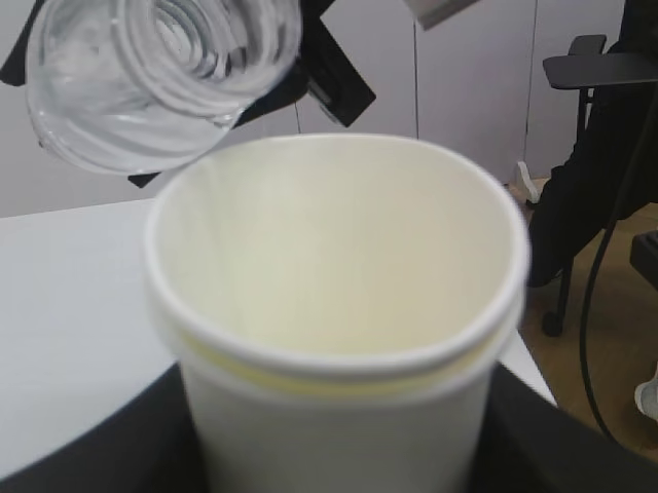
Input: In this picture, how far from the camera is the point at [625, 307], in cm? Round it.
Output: 142
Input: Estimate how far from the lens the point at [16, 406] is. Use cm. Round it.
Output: 32
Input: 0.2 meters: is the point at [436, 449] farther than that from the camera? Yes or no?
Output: no
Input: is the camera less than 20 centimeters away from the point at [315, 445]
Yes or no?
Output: yes
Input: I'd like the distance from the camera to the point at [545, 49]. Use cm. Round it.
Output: 171
